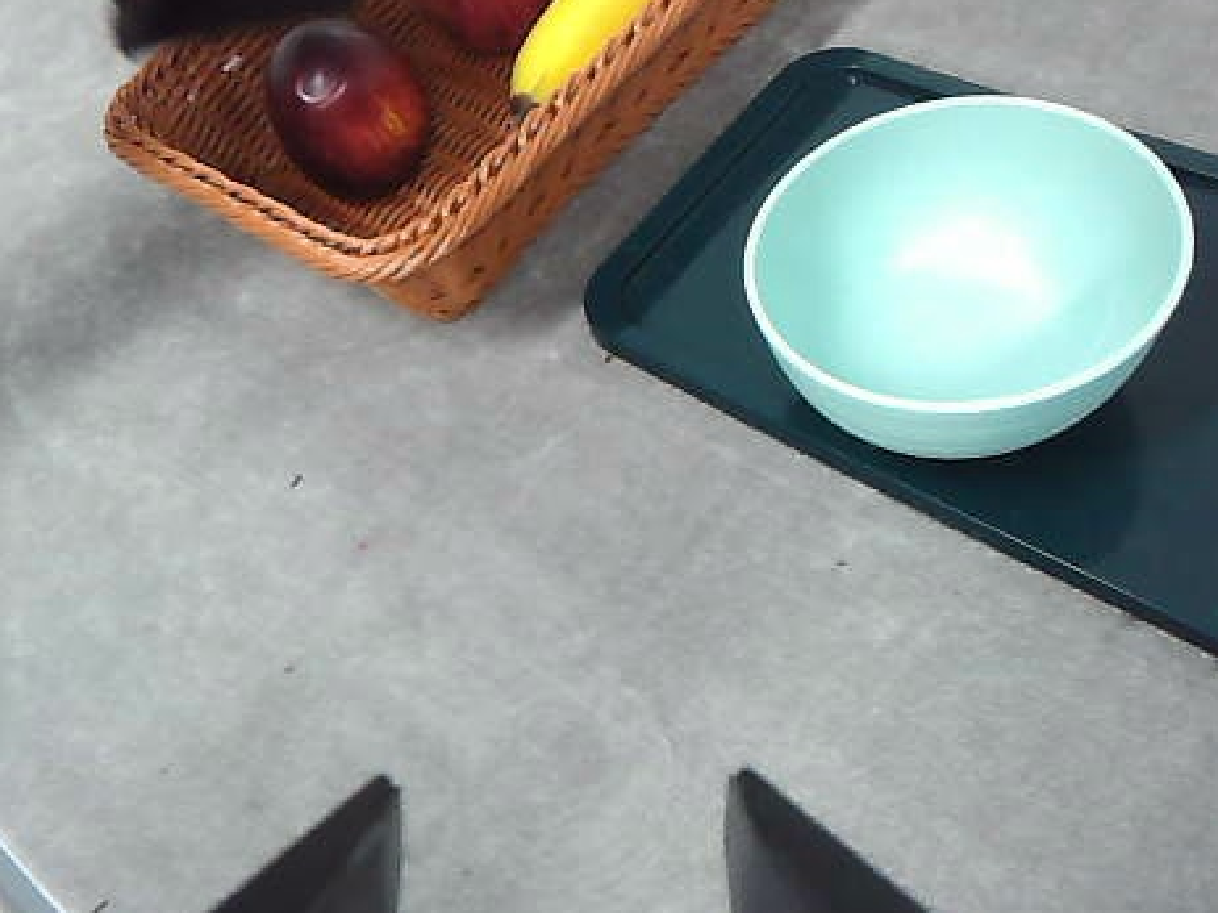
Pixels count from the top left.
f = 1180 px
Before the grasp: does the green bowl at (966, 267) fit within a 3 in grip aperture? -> Nope.
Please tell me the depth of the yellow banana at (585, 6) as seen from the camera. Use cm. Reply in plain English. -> The yellow banana at (585, 6) is at a depth of 45.1 cm.
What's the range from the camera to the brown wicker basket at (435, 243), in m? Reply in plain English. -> The camera sees the brown wicker basket at (435, 243) at a depth of 0.391 m.
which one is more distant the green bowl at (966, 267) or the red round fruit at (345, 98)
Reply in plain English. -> Of the green bowl at (966, 267) and the red round fruit at (345, 98), the one sitting further away is the red round fruit.
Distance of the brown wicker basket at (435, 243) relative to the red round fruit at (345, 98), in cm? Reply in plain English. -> As the crow flies, the red round fruit at (345, 98) to the brown wicker basket at (435, 243) is 10.3 cm.
